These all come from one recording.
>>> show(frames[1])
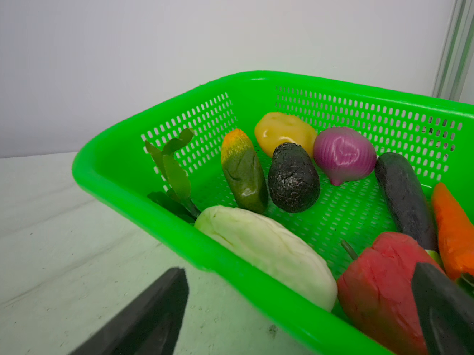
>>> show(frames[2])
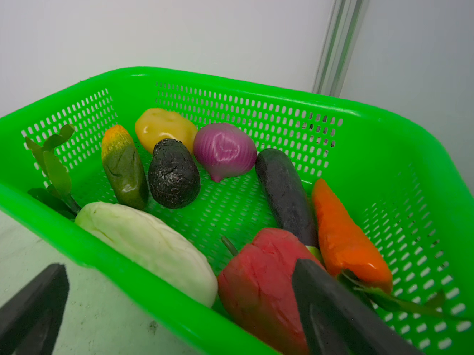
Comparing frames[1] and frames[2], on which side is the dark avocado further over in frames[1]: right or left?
right

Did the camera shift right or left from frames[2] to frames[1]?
left

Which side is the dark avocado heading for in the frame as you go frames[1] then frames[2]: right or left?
left

